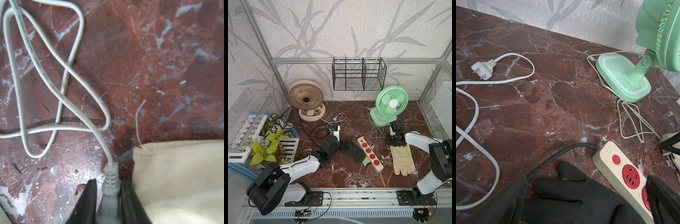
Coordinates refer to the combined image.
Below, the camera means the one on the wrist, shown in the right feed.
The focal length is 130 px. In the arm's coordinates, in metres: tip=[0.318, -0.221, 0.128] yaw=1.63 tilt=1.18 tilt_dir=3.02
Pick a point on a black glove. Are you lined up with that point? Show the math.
Black glove: at (572, 199)
Spot straight below the gripper: (555, 199)
Gap right in the picture ≈ 0.025 m
Gap up in the picture ≈ 0.000 m
Picture right, in the arm's axes = (cos(yaw), sin(yaw)) = (cos(1.63), sin(1.63)) = (-0.059, 0.998)
Picture up, in the arm's axes = (-sin(yaw), cos(yaw)) = (-0.998, -0.059)
Move = gap right · picture right + gap up · picture up = 0.025 · (-0.059, 0.998) + 0.000 · (-0.998, -0.059) = (-0.001, 0.025) m
Goal = tip + move = (0.318, -0.221) + (-0.001, 0.025) = (0.317, -0.196) m
Distance to move = √((-0.001)² + 0.025²) = 0.025 m
Lined up (within 0.02 m)? 0.025 ≥ 0.02, so no
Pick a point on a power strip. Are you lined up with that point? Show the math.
Power strip: at (617, 174)
Spot straight below the gripper: (555, 199)
Gap right in the picture ≈ 0.096 m
Gap up in the picture ≈ 0.033 m
Picture right, in the arm's axes = (cos(yaw), sin(yaw)) = (cos(1.63), sin(1.63)) = (-0.059, 0.998)
Picture up, in the arm's axes = (-sin(yaw), cos(yaw)) = (-0.998, -0.059)
Move = gap right · picture right + gap up · picture up = 0.096 · (-0.059, 0.998) + 0.033 · (-0.998, -0.059) = (-0.039, 0.094) m
Goal = tip + move = (0.318, -0.221) + (-0.039, 0.094) = (0.279, -0.127) m
Distance to move = √((-0.039)² + 0.094²) = 0.102 m
Lined up (within 0.02 m)? 0.102 ≥ 0.02, so no
